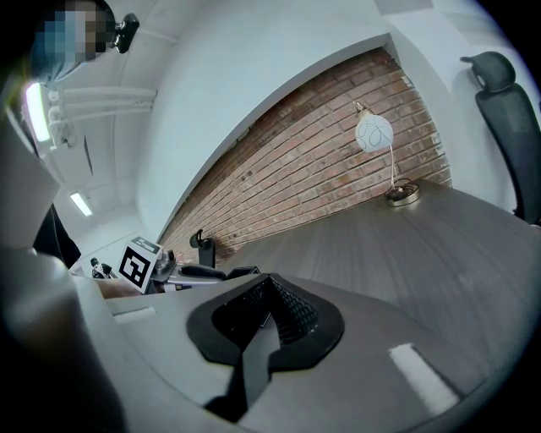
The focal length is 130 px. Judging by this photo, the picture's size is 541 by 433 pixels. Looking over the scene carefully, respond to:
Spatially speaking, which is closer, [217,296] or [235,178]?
[217,296]

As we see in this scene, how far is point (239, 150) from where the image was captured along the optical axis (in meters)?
0.792

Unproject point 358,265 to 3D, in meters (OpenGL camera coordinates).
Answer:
(0.211, -0.131, -0.260)

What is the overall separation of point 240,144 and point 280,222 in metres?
0.584

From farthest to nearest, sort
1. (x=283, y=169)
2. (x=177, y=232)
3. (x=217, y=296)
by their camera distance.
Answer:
(x=177, y=232)
(x=283, y=169)
(x=217, y=296)

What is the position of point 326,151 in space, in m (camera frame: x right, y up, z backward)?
(0.273, 0.294, -0.572)

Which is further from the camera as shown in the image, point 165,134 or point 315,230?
point 165,134

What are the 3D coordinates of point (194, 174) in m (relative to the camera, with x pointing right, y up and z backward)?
(-0.598, 0.283, -0.886)

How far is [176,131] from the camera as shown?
2.789 feet

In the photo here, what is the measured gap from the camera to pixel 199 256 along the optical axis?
125.0cm

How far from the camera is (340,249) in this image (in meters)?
0.358

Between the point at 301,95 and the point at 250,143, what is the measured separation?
1.316ft

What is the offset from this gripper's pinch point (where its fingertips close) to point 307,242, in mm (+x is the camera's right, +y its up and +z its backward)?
(159, -80, -418)

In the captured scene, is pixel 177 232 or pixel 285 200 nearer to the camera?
pixel 285 200

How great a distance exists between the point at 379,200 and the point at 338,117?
437mm

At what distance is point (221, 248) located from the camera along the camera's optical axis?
4.196 ft

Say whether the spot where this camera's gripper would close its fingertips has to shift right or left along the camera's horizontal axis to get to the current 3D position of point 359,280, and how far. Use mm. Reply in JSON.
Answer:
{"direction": "right", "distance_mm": 195}

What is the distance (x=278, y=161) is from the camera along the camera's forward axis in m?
0.704

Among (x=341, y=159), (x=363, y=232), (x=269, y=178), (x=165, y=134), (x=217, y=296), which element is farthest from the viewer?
(x=165, y=134)

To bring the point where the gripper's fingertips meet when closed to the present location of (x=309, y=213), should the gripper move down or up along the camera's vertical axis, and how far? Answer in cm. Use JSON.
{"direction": "up", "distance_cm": 3.9}

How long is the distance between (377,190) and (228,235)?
115.3 centimetres

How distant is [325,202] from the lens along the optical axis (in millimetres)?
656

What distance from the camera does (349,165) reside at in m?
0.543

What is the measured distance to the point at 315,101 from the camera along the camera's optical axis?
50.3 cm

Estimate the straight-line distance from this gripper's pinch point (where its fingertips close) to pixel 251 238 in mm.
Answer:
933

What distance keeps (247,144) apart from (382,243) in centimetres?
83.6

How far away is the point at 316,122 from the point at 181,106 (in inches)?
42.08
